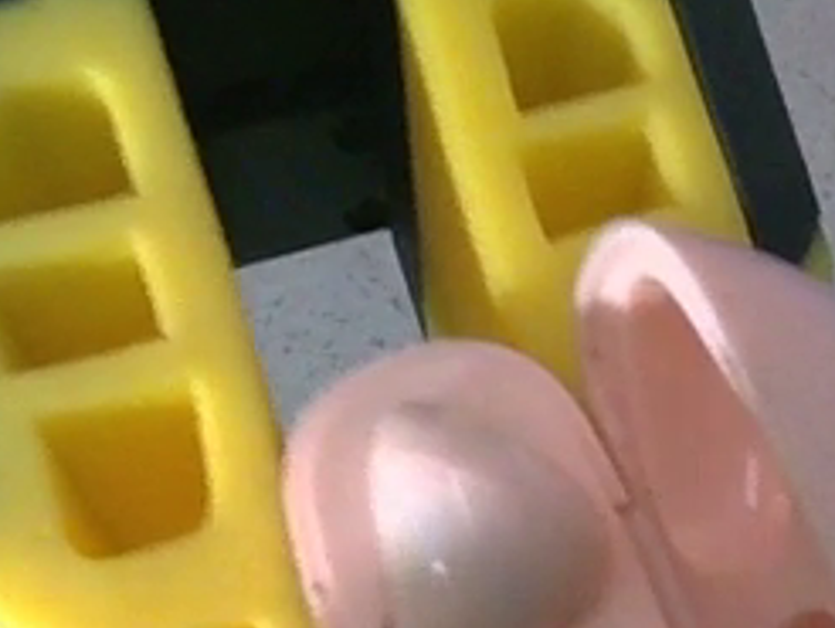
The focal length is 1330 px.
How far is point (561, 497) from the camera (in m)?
0.079
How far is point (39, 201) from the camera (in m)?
0.097
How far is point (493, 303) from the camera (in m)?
0.096
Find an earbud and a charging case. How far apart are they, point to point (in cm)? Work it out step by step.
Earbud: pixel (493, 538), depth: about 7.7 cm
Charging case: pixel (823, 612), depth: about 7.2 cm
Offset across the image: about 1.9 cm
Depth offset = 7.7 - 7.2 = 0.5 cm
Total distance = sqrt(offset across the image^2 + depth offset^2) = sqrt(1.9^2 + 0.5^2) = 2.0 cm
